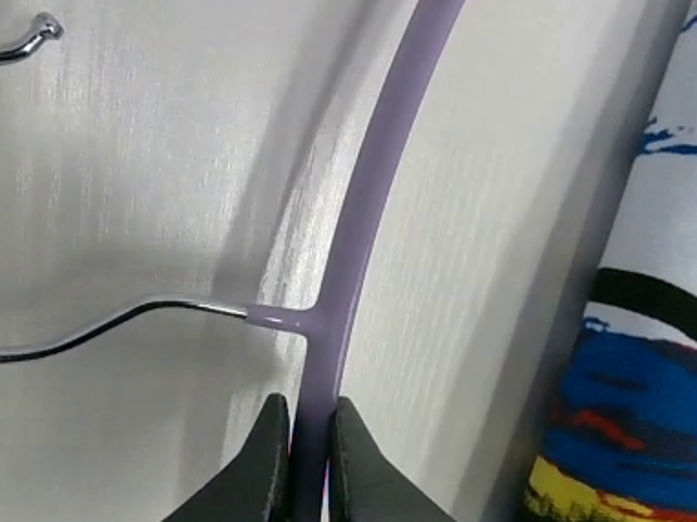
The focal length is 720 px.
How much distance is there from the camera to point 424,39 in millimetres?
152

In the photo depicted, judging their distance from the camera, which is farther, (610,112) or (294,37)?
(610,112)

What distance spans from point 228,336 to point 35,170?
1.95 inches

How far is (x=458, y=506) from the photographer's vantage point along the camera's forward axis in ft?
0.635

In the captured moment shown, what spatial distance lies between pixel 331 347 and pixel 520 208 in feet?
0.202

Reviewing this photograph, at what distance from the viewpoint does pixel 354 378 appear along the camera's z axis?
166 millimetres

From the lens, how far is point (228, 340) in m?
0.149

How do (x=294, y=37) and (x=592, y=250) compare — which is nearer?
(x=294, y=37)

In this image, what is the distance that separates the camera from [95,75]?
0.125 m

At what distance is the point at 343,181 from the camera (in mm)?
153

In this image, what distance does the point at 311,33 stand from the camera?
5.62 inches

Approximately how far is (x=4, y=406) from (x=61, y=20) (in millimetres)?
69

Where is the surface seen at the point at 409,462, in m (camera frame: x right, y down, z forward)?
(0.016, 0.052, 0.181)

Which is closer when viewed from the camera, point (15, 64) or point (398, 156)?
point (15, 64)

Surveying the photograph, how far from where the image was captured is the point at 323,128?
0.487ft

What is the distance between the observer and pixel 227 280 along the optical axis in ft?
0.477

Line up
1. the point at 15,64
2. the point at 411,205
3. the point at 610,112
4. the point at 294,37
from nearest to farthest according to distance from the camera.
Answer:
the point at 15,64, the point at 294,37, the point at 411,205, the point at 610,112

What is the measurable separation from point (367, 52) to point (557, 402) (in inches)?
3.84

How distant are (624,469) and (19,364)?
138 millimetres

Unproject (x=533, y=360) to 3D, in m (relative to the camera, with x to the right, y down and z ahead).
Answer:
(0.049, 0.027, 0.192)

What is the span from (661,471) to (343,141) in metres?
0.108

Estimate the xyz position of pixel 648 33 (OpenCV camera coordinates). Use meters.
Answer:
(0.074, -0.056, 0.185)

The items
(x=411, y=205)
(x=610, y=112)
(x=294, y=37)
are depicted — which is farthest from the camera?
(x=610, y=112)
